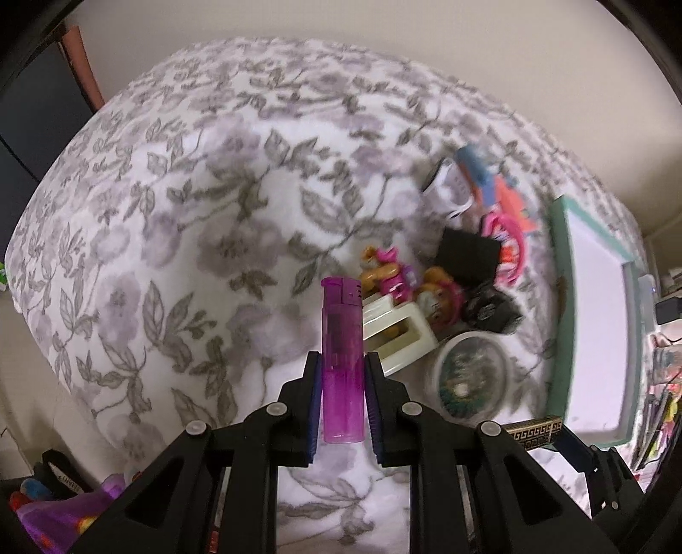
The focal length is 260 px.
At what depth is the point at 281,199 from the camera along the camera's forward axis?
223 millimetres

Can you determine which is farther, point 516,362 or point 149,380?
point 516,362

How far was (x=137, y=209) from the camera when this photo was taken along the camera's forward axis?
211 millimetres

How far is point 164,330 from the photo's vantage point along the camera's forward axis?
18.4 centimetres

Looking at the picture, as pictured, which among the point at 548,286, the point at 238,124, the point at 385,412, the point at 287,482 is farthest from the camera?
the point at 238,124

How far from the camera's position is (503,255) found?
20.3 cm

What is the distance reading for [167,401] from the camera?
0.554ft

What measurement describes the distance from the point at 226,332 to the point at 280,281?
58 mm

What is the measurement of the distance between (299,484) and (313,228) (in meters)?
0.21

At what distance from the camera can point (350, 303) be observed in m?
0.12

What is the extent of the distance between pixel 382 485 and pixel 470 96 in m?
0.53

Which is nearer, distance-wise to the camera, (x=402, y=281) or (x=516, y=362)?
(x=402, y=281)

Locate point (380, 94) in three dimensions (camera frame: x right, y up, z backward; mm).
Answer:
(54, 269, -279)

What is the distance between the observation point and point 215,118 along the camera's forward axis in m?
0.25

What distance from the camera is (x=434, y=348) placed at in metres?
0.16

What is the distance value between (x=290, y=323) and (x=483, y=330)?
0.14 metres

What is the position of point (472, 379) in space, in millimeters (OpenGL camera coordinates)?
(96, -63, -165)

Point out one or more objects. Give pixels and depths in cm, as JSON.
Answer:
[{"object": "translucent purple lighter", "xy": [342, 354], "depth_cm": 11.6}]
